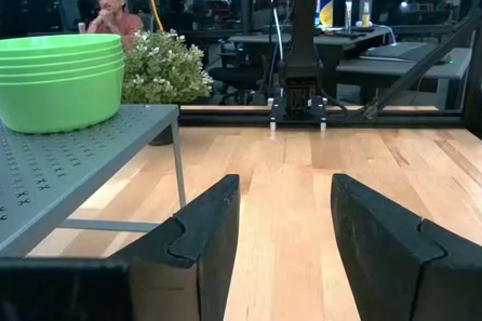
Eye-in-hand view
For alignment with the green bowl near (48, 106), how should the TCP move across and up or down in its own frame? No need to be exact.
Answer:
18 cm left / 2 cm down
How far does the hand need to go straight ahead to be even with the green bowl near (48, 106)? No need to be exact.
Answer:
roughly 17 cm
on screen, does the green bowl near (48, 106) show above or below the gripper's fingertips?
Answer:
above
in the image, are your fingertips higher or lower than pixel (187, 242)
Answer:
higher
